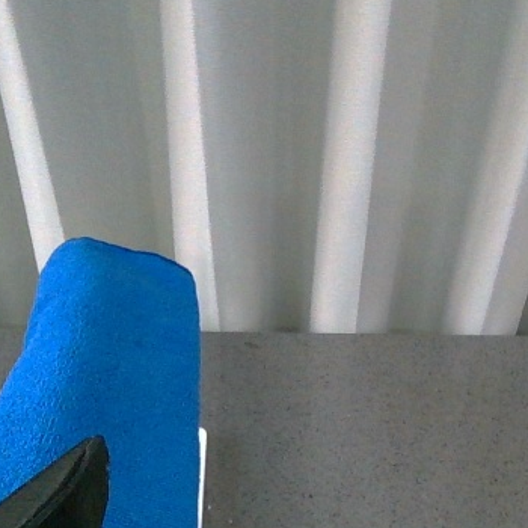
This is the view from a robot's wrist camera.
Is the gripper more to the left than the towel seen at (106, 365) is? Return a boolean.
false
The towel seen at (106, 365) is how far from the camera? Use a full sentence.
The towel seen at (106, 365) lies at roughly 0.340 m from the camera.
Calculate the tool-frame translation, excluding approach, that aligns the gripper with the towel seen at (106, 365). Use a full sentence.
The alignment correction needed for the towel seen at (106, 365) in the end effector's frame is 0.113 m left and 0.115 m down.
